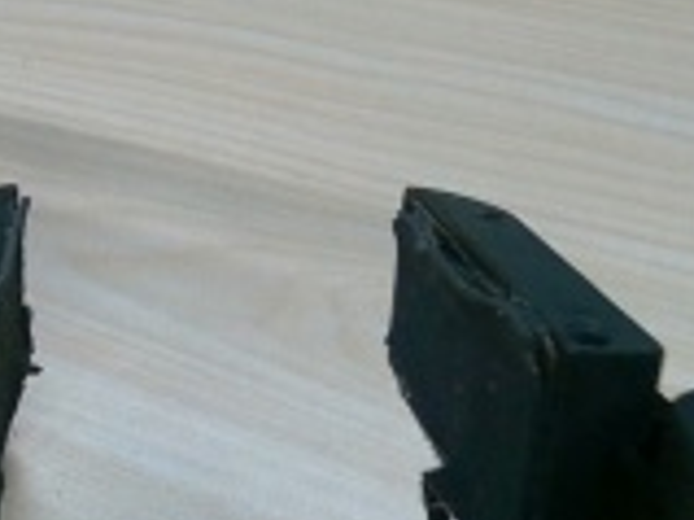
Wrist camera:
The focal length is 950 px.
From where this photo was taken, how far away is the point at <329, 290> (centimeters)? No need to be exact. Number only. 27
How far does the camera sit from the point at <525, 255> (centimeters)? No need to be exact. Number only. 9
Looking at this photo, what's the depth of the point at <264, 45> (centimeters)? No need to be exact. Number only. 34
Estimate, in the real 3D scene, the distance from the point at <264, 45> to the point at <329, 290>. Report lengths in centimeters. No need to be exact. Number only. 12
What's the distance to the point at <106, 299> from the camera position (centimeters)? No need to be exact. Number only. 26
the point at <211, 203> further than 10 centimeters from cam yes
